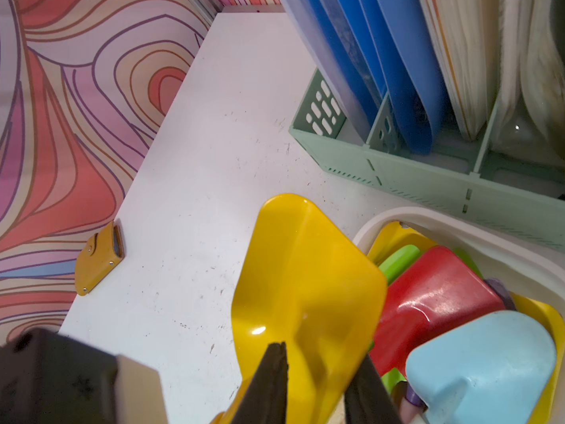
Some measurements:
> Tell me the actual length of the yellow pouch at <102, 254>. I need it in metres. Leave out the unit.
0.109
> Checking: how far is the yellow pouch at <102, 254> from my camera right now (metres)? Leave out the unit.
0.455
